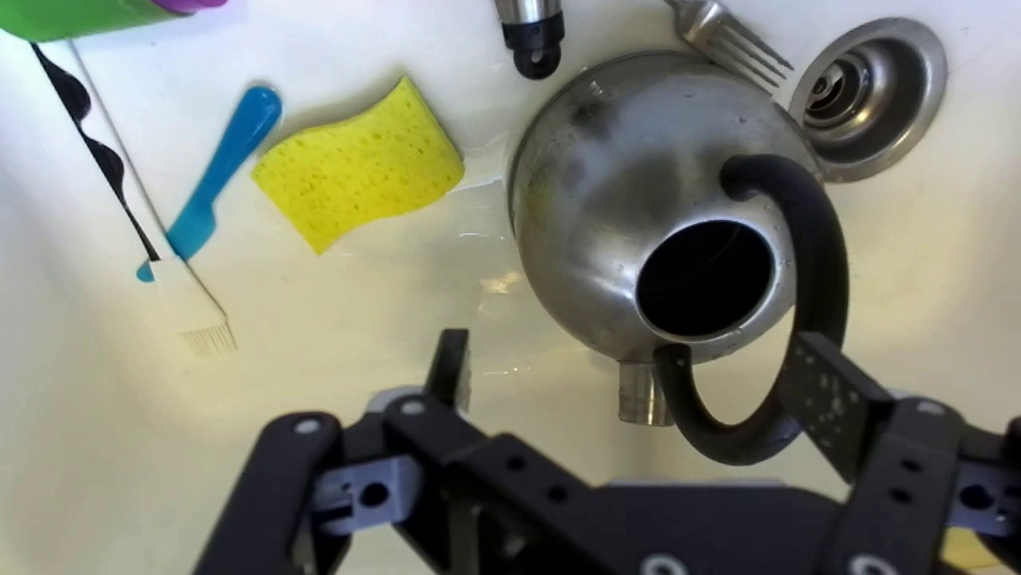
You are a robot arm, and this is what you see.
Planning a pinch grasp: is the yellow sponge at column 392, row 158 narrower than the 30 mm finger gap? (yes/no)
no
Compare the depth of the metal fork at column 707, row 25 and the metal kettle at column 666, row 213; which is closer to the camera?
the metal kettle
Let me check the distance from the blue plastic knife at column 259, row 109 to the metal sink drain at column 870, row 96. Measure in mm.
416 mm
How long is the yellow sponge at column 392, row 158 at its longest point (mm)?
120 mm
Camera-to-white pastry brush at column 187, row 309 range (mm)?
428 mm
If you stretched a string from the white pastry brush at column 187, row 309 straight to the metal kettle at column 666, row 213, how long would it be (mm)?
349 mm
